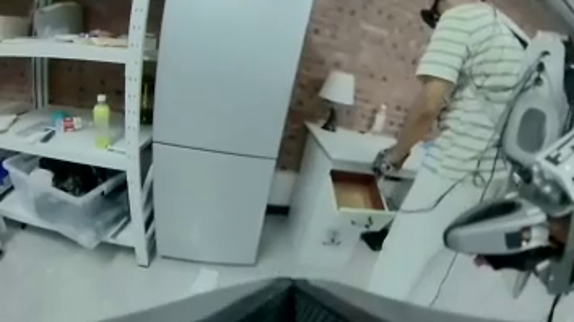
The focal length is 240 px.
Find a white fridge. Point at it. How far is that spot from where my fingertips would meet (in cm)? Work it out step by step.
Where the fingertips would meet: at (303, 273), depth ≈ 11.0 cm
White fridge: at (226, 104), depth ≈ 93.2 cm
Forward = object depth - fingertip depth = 93.2 - 11.0 = 82.2 cm
Right of the fingertips ≈ -24.0 cm
Down from the fingertips ≈ -27.2 cm
Total distance = sqrt(forward^2 + right^2 + down^2) = sqrt(82.2^2 + (-24.0)^2 + (-27.2)^2) = 89.8 cm
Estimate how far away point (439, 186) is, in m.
0.74
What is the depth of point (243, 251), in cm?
124.4
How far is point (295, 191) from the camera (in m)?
1.74
